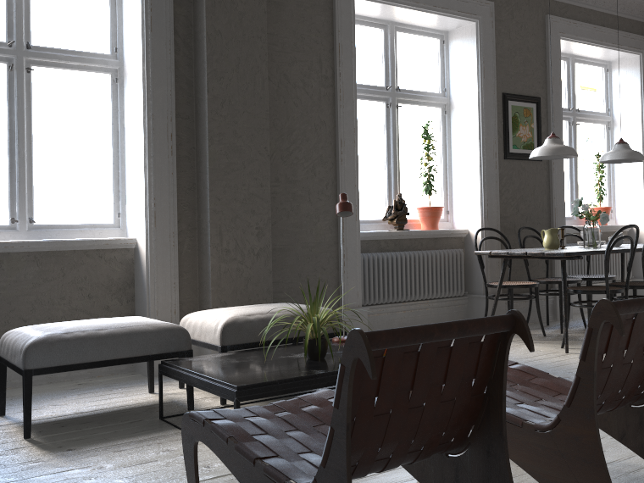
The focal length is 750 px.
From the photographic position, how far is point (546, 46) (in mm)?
7157

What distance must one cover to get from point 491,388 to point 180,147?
3.61 meters

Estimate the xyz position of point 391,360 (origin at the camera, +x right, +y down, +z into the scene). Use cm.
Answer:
(16, 27, 172)

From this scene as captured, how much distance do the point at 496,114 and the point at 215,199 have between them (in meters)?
2.98

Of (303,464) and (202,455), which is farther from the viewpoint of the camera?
(202,455)

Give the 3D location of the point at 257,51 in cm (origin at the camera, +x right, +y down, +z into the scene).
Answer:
(-45, -132, 520)

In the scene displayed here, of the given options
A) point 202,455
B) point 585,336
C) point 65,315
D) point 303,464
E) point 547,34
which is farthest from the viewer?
point 547,34

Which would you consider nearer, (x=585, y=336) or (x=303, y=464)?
(x=303, y=464)

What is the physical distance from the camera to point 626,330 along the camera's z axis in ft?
7.34

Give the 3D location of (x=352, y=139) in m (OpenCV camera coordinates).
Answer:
(0.24, -0.80, 5.86)

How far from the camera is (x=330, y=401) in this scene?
97.1 inches

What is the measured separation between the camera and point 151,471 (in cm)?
300

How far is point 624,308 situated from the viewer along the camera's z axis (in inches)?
83.2

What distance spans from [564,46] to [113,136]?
15.6 ft

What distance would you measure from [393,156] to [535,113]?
157 centimetres

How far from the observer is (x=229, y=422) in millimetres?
2240

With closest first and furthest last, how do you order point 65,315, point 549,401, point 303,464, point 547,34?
point 303,464
point 549,401
point 65,315
point 547,34

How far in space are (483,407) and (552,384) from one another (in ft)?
2.95

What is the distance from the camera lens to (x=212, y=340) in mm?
4150

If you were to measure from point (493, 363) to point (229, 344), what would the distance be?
2.37 m

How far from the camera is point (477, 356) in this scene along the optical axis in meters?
1.89

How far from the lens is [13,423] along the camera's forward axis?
3843 millimetres

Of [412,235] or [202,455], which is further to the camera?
[412,235]
